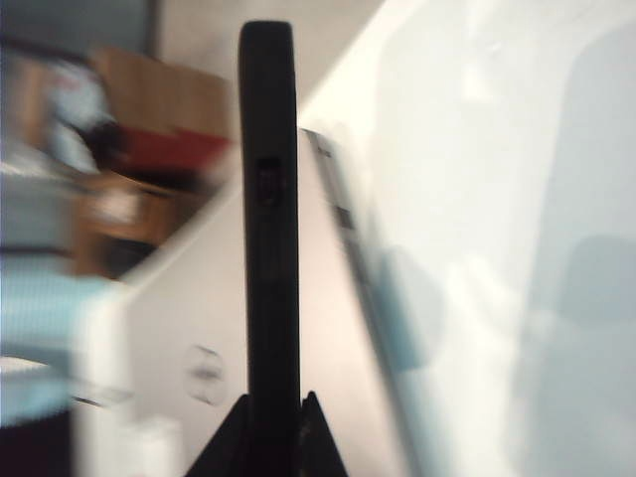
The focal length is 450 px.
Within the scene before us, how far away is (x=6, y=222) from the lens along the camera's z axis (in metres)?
1.920

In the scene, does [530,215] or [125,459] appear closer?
[530,215]

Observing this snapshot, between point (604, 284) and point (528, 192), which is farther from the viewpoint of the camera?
point (528, 192)

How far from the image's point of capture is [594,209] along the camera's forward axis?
166 millimetres

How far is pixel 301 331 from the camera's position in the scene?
10.14 inches

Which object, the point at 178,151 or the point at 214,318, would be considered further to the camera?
the point at 178,151

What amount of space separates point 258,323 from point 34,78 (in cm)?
159.1

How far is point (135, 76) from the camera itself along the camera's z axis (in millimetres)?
1501

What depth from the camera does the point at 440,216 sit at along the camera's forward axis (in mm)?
215

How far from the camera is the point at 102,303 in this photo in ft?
1.872

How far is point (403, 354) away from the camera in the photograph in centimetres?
22.5

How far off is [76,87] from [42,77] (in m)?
0.099

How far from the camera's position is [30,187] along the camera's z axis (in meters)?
1.982

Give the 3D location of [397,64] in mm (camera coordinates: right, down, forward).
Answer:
(38, -90, 236)

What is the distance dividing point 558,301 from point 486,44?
0.113 meters

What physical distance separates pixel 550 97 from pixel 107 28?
2.541 m

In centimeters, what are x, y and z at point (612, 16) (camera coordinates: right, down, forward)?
(10.3, -7.9, 16.0)
